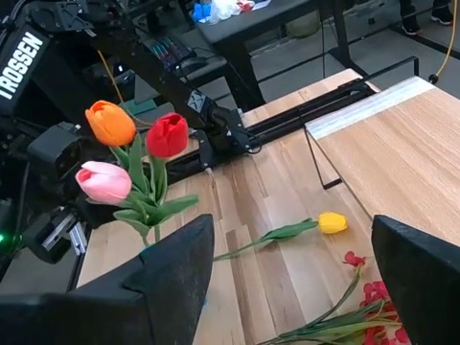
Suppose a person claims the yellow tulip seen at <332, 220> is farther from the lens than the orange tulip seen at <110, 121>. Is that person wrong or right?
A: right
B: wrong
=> A
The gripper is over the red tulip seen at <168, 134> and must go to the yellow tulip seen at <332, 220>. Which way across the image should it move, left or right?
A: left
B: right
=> B
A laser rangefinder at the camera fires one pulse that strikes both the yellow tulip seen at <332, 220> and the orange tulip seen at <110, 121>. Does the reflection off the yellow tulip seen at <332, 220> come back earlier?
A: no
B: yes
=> A
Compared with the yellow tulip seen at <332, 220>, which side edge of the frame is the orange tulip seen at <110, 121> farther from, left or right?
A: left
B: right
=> B
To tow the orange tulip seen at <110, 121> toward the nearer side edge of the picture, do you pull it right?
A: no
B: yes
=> A
